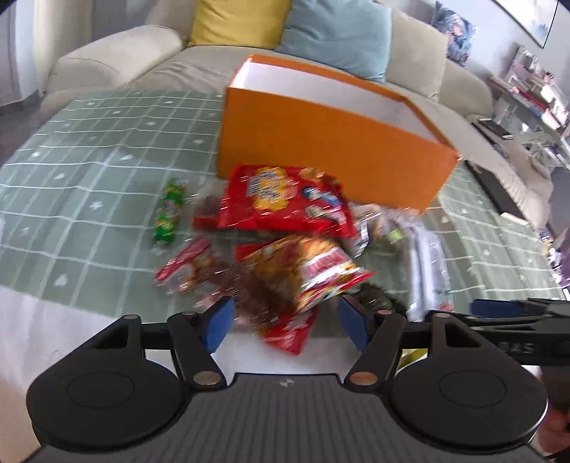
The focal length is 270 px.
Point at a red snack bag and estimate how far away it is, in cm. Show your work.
Location: (294, 199)
Opposite edges: (226, 194), (348, 204)
Apparent size = √((348 - 226)² + (204 - 194)²) = 122 px
Actual size ≈ 11.5 cm
Distance = focal length × actual size / apparent size = 270 × 11.5 / 122 = 25.5 cm
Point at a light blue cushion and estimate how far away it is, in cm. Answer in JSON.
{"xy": [347, 36], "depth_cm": 76.9}
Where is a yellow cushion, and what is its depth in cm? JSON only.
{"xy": [242, 23], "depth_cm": 76.7}
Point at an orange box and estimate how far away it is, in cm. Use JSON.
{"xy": [288, 113], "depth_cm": 24.2}
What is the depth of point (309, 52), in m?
0.804
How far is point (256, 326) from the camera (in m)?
0.185
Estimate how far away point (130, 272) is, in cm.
20.4
